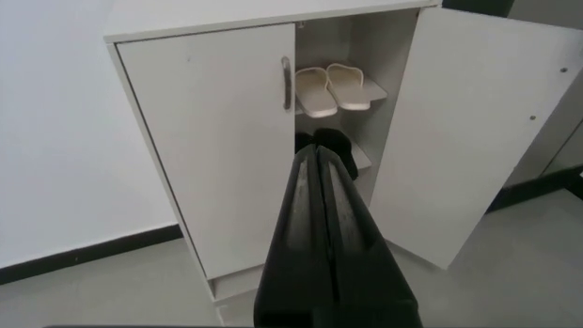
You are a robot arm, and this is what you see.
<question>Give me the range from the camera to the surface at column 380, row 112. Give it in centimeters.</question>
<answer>74.8 centimetres</answer>
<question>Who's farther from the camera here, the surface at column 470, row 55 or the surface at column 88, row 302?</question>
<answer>The surface at column 88, row 302</answer>
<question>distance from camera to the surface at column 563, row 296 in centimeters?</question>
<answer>98.1 centimetres</answer>
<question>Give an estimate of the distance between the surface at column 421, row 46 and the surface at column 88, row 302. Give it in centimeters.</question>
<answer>111.5 centimetres</answer>
